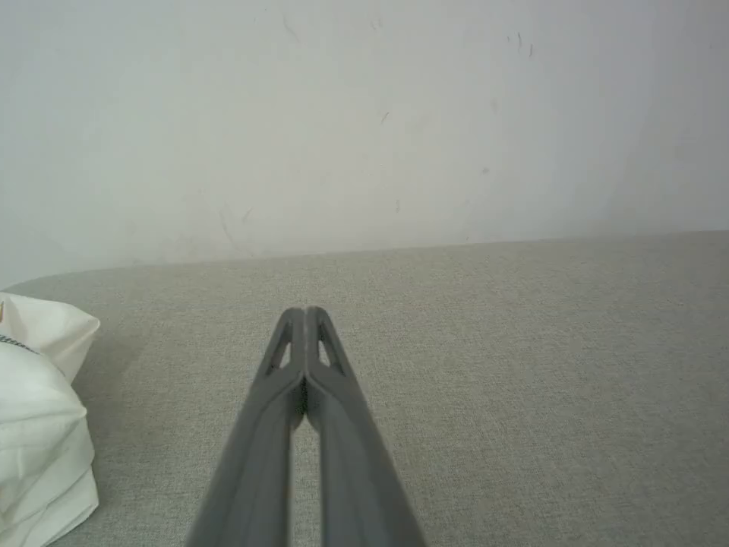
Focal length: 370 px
camera to point (472, 99) distance pls
Answer in cm. Number only. 52.1
I'd like to know the distance between point (598, 346) and point (193, 207). Answer in cm. Number only. 52.7
I'm wondering how far point (527, 396) is from point (239, 195). Answer in cm. Number only. 45.6
How far from the camera would you say point (193, 207) is (cm)? Number only. 54.2
Which is closer: point (239, 195), point (616, 372)? point (616, 372)
Tell me the distance from the camera to point (236, 332). Answer in cm. Number only. 31.7
